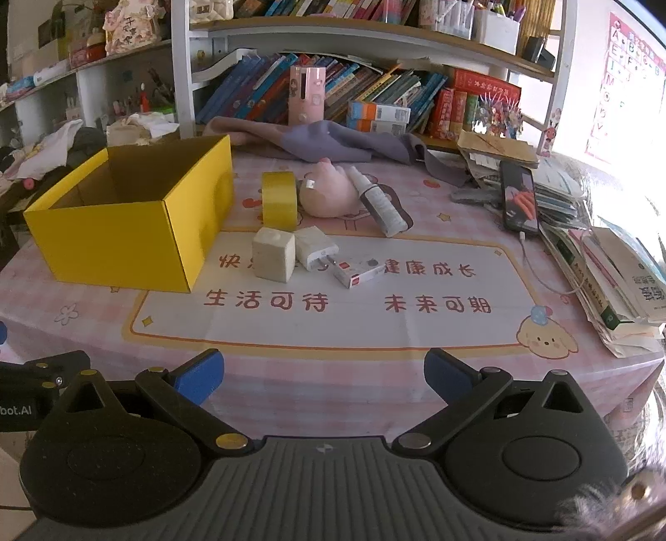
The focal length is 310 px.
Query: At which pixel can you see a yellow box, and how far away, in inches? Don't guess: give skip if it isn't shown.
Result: column 125, row 220, 10.2 inches
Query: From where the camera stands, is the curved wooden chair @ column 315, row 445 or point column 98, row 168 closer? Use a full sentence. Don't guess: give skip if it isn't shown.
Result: skip
